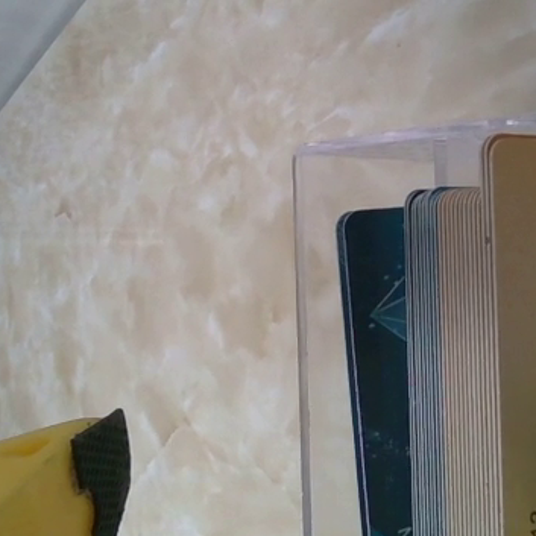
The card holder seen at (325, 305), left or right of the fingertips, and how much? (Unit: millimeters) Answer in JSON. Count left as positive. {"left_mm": 11}
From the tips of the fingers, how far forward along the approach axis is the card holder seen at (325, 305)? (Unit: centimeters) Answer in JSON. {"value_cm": 11.1}
